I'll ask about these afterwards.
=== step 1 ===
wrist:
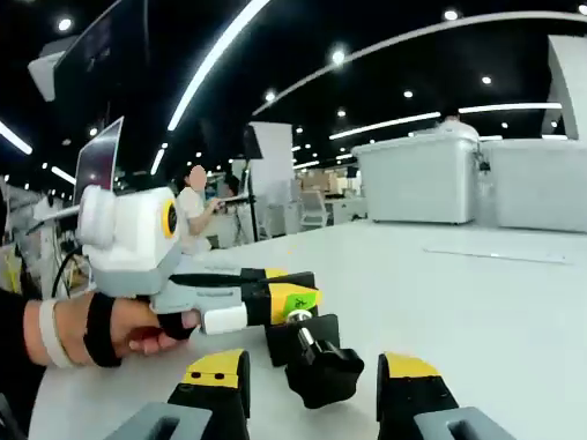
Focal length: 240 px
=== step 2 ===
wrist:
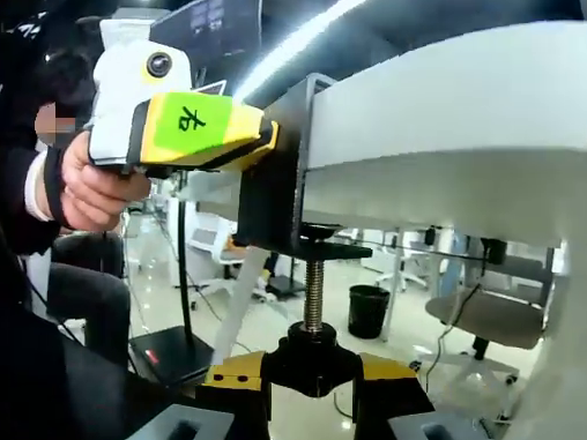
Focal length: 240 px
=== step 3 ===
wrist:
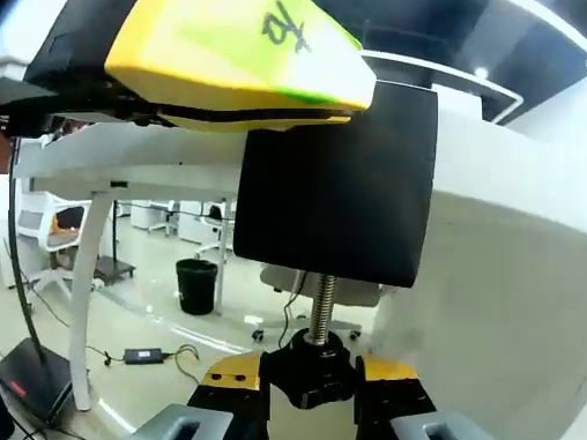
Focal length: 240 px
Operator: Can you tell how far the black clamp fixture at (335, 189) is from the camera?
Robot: 0.06 m
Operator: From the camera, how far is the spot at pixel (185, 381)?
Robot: 0.73 m
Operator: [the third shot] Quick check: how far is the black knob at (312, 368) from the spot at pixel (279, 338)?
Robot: 1.24 m
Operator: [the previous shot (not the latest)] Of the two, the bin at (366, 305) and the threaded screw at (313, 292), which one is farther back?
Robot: the bin
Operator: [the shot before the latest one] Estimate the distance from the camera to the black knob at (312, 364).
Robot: 0.09 m
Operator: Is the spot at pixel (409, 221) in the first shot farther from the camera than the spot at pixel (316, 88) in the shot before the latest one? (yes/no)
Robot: yes
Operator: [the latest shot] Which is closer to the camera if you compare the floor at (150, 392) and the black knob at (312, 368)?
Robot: the black knob
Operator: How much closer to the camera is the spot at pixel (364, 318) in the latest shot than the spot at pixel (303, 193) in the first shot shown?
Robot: 2.04 m
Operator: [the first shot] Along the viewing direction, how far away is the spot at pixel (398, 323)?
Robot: 0.18 m
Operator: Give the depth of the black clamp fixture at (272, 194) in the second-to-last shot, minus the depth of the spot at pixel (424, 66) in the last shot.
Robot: -2.23 m
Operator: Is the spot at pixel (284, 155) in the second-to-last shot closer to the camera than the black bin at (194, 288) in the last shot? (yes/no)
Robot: yes
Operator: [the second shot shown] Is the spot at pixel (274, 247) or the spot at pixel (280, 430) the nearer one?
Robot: the spot at pixel (274, 247)
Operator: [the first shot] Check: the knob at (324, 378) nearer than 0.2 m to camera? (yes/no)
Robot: yes
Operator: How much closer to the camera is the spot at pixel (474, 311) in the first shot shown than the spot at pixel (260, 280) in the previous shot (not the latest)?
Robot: 1.76 m
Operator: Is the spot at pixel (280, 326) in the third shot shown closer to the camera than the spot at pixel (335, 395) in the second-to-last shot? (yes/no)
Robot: no
